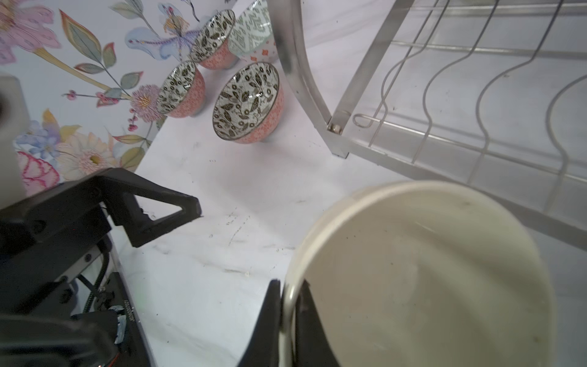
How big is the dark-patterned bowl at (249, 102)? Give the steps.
True size ≈ 12.0 cm
Opposite edges: (241, 143), (258, 62)
Apparent size = sqrt((258 - 241)^2 + (143 - 62)^2) = 83 px
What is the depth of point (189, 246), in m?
0.326
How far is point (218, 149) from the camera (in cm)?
37.0
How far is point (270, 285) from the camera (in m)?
0.088
